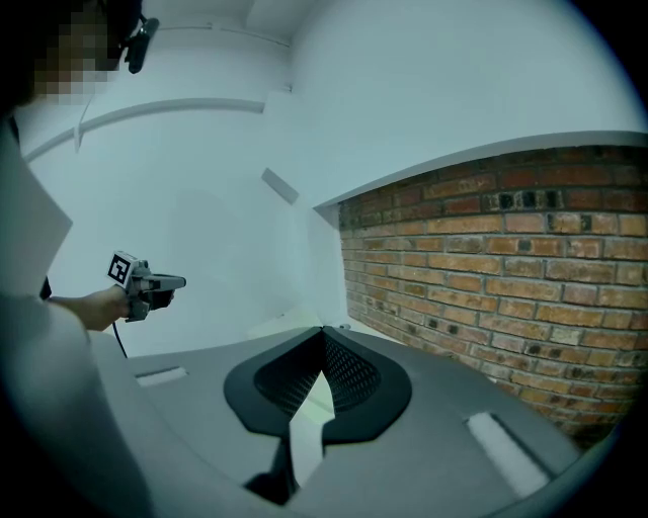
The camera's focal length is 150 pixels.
Prompt: In this photo, does point (438, 326) lie less than 90cm from the point the shot was taken from?
Response: yes

Prompt: Quick one: depth of point (248, 326)? Use a full sentence.
Response: The depth of point (248, 326) is 76.9cm.

Prompt: Along the viewing direction, how far away is point (303, 167)? Use a full sentence.
Response: The z-distance from the camera to point (303, 167) is 73.7cm.

Prompt: In this picture, how far from the camera is point (299, 131)? Use a full sentence.
Response: The photo places point (299, 131) at a depth of 70.8cm.

Prompt: Which is closest to the camera between point (210, 289) and point (340, 345)? Use a full sentence.
Response: Of the two, point (210, 289) and point (340, 345), the one nearest the camera is point (340, 345).

Prompt: Where along the depth axis is point (333, 342), counting from the camera? Use a full sentence.
Response: From the lens, point (333, 342) is about 8.7cm away.

Prompt: Distance from point (333, 342) to point (438, 326)? Tell me briefly.
Response: Straight-line distance, point (438, 326) to point (333, 342): 58.2cm.

